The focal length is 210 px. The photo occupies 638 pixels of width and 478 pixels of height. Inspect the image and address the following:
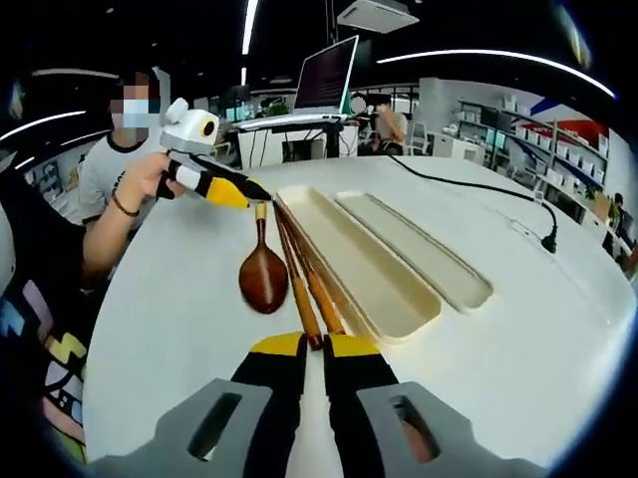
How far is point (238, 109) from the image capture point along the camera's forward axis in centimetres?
314.2

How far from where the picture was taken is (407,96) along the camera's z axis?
433.7 centimetres

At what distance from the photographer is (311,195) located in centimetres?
29.3

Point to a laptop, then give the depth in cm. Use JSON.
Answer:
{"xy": [325, 74], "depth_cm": 48.6}

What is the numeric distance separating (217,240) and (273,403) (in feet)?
0.671

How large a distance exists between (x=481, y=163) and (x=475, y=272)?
4052mm

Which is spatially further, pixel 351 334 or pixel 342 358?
pixel 351 334

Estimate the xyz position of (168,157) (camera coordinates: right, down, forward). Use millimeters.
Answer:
(-186, -102, 204)

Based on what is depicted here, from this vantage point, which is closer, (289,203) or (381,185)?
(289,203)

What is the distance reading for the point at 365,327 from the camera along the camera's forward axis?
118mm

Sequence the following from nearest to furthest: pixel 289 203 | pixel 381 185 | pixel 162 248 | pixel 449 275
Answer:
pixel 449 275 → pixel 162 248 → pixel 289 203 → pixel 381 185

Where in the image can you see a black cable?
(479, 185)

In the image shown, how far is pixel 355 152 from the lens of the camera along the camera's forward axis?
6.430 ft

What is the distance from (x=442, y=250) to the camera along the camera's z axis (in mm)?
196

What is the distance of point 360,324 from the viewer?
0.122 m

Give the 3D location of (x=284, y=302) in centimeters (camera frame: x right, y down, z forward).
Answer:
(-2.4, 4.8, 15.2)

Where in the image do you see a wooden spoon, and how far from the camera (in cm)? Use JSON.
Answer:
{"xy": [263, 275], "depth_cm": 15.7}

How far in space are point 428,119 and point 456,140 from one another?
2724 mm

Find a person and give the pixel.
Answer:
(110, 159)

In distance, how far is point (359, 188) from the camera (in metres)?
0.350

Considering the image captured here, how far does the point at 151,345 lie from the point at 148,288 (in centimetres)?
7.0
